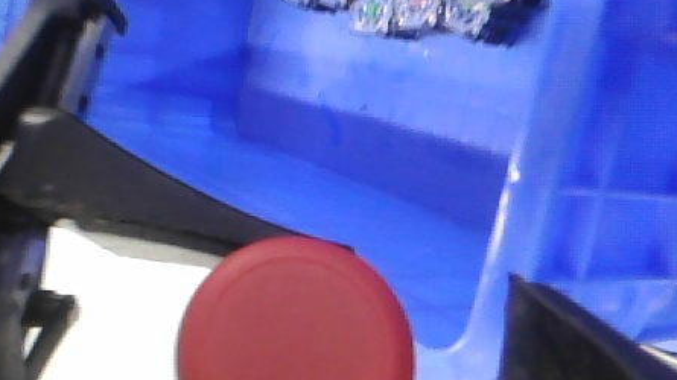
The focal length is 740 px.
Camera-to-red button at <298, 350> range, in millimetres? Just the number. 116
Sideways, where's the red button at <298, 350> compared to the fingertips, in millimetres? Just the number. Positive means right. +6
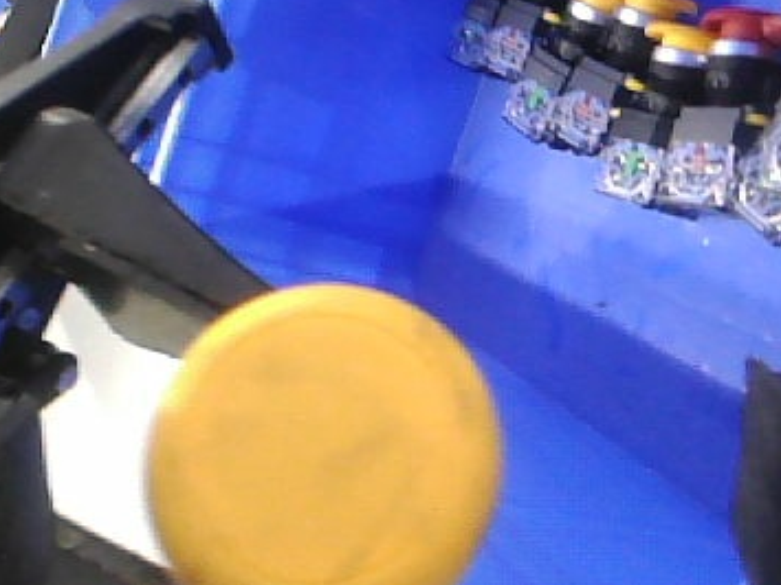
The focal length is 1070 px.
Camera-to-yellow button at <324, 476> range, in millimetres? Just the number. 111
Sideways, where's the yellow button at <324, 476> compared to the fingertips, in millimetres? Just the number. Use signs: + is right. -7
